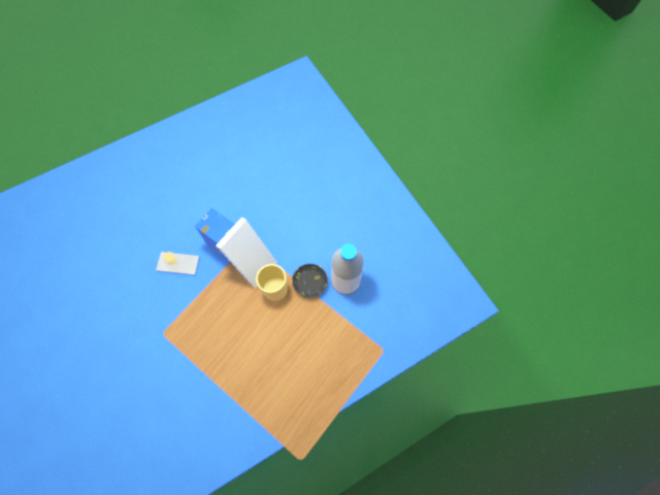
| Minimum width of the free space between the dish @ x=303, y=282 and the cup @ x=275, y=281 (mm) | 11 |
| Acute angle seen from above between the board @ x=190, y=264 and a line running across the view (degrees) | 7 |
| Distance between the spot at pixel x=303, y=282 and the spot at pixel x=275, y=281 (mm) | 62 |
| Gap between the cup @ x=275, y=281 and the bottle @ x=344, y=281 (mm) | 96 |
